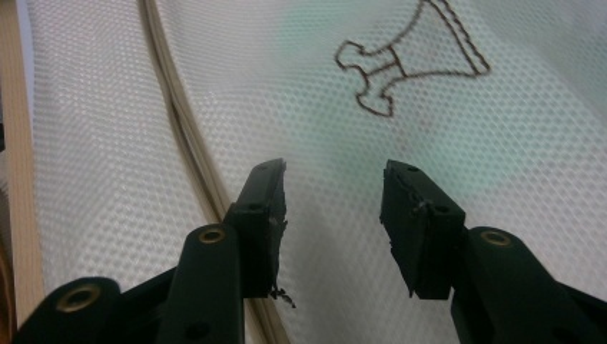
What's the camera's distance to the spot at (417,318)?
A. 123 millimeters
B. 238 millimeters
A.
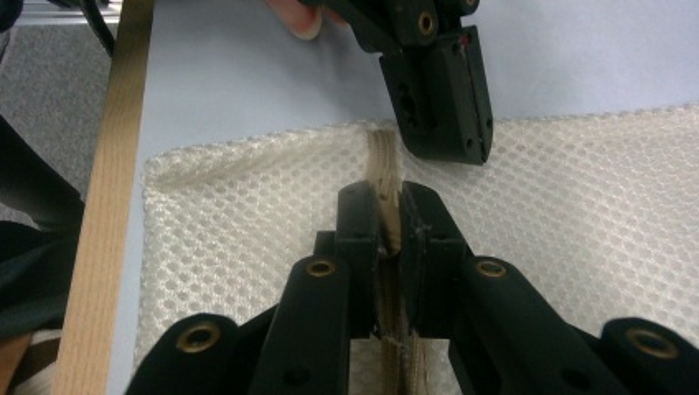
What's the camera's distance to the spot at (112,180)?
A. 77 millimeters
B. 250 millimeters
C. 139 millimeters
C.
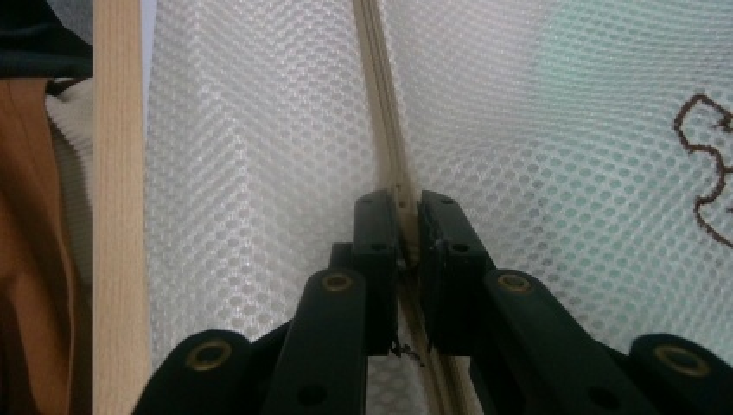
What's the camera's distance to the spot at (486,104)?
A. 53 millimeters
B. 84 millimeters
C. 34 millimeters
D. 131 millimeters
D.
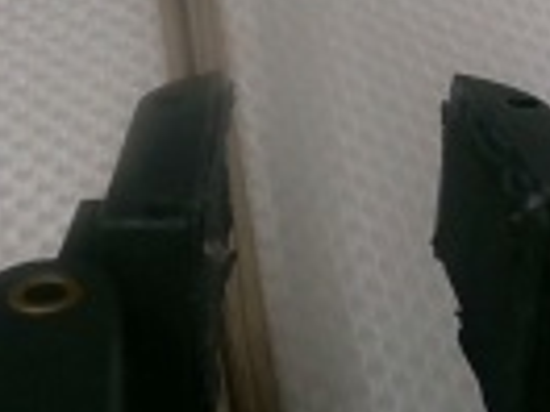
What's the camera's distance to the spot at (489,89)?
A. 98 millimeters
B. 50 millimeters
A.
